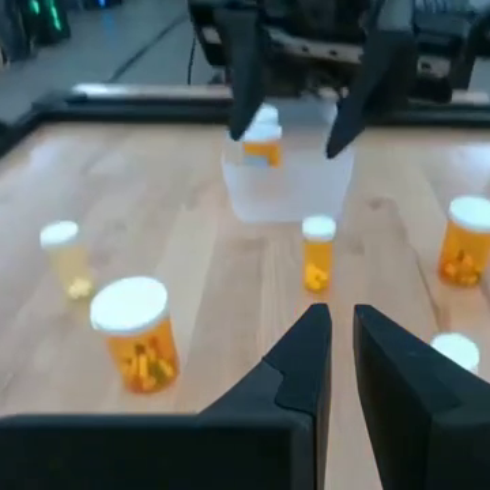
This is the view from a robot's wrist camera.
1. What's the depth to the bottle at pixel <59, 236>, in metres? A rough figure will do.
0.32 metres
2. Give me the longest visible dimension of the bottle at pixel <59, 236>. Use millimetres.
65 millimetres
